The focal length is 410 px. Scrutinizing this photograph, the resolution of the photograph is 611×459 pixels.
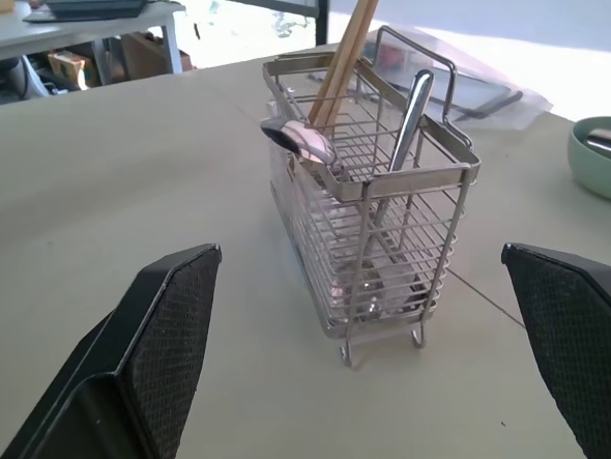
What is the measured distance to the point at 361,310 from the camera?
0.29 metres

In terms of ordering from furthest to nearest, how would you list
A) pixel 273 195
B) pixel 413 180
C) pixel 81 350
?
1. pixel 273 195
2. pixel 413 180
3. pixel 81 350

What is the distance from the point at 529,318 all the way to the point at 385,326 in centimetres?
21.5

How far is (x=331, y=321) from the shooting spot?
0.959ft

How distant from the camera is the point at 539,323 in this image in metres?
0.09

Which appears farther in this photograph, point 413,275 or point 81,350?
point 413,275

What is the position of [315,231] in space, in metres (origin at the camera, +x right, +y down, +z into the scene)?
(0.007, 0.002, 0.290)

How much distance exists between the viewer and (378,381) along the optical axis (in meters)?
0.27

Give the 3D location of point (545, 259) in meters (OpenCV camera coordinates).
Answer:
(0.051, 0.006, 0.087)

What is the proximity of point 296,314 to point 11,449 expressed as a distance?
0.887 feet

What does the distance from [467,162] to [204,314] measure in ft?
0.61

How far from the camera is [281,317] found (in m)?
0.31

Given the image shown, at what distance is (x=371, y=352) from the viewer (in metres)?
0.29

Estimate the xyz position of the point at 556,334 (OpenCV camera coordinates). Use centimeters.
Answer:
(5.0, 2.1, 8.1)

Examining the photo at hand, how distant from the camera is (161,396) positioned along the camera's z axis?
6.7 centimetres

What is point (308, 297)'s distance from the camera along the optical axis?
327mm

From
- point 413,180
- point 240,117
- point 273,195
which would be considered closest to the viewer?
point 413,180

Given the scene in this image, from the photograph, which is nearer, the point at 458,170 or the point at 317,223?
the point at 458,170

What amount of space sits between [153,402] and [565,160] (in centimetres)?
56.2

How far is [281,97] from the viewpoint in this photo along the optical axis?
28.9 cm

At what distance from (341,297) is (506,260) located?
179mm

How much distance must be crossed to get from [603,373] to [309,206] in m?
0.23

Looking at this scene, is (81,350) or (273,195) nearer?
(81,350)
